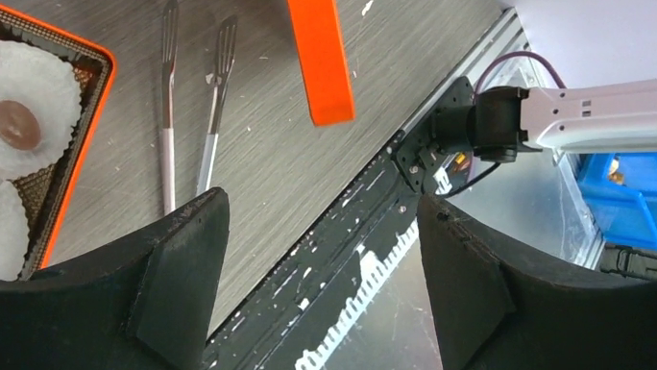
Tell me the sideways distance I'd have to cover to line up with the paper cup at (4, 70). (in centimetres) -> I'd say 23 cm to the left.
How far is the paper cup at (4, 70) in front of your fingers, counting only the direction they point? (in centimetres) -> 15 cm or so.
